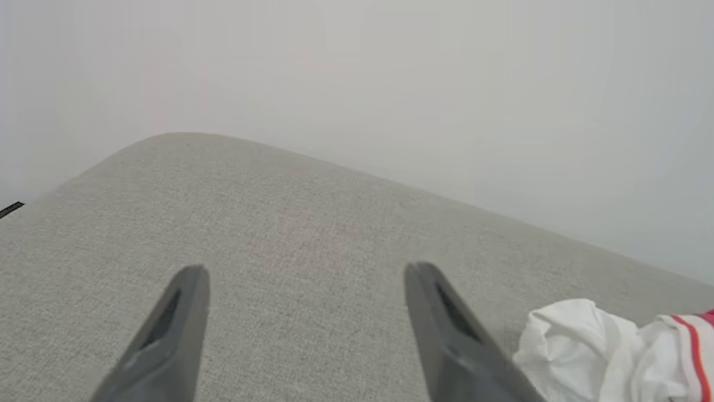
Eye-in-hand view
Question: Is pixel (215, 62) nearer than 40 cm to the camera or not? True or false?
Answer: False

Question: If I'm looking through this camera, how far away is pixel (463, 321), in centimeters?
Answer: Depth: 8.6 cm.

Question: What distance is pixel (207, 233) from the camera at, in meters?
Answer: Approximately 0.316 m.

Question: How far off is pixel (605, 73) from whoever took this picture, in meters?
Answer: Close to 0.564 m.

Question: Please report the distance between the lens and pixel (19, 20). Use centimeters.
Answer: 62.8 cm, roughly.

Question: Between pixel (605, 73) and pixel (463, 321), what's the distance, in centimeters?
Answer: Close to 56.4 cm.

